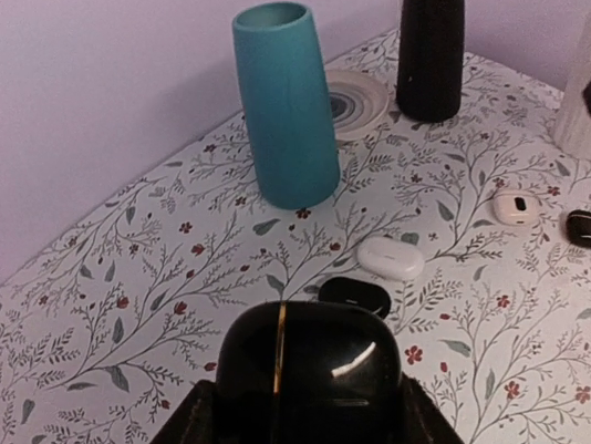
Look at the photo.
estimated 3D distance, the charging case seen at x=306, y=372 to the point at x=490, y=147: 474 mm
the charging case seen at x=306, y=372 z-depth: 79 mm
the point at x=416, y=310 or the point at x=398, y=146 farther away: the point at x=398, y=146
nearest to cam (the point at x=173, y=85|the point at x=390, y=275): the point at x=390, y=275
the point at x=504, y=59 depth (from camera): 624 mm
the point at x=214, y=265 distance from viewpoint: 402 mm
